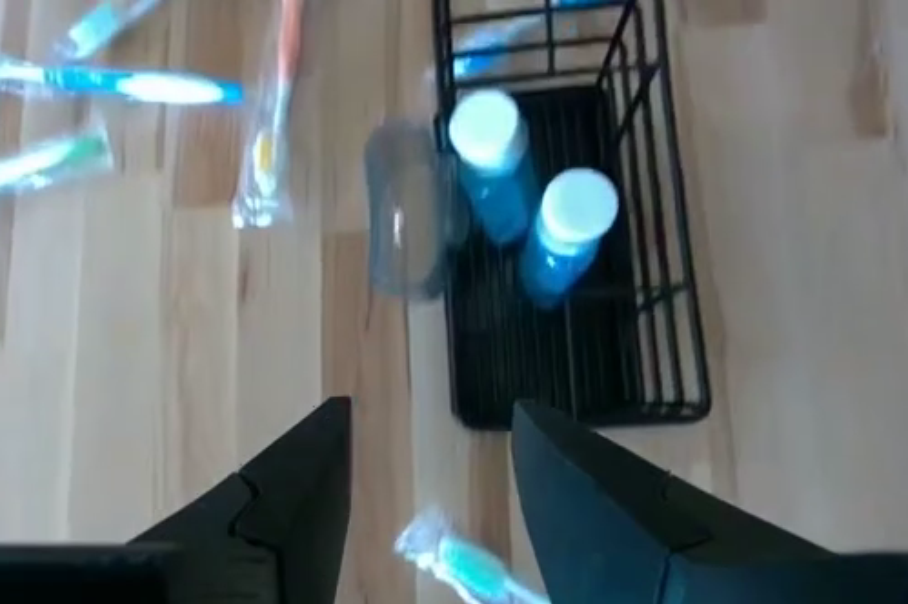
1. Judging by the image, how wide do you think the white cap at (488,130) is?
24 mm.
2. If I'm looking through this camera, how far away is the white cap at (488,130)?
189 mm.
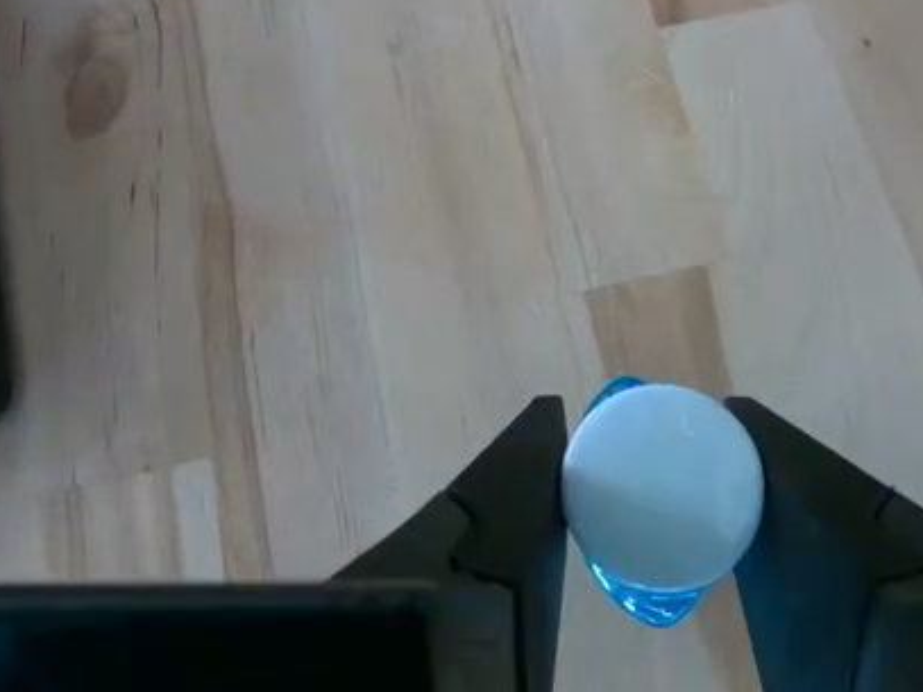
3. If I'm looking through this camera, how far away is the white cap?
80 mm.
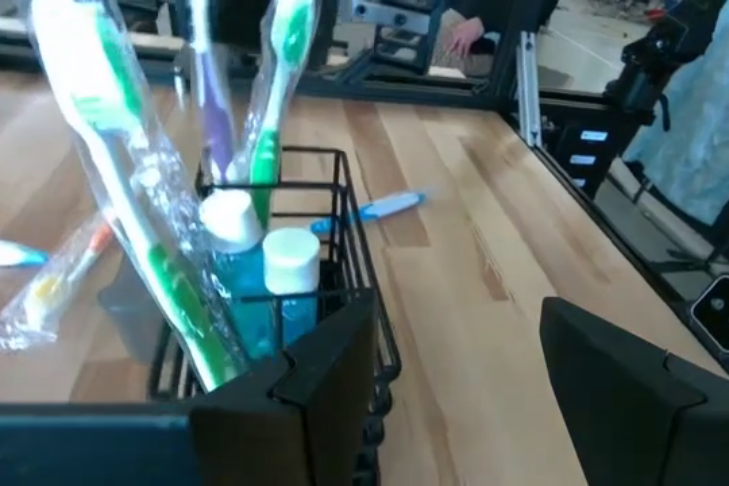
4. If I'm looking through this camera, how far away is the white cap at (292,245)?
177 mm.
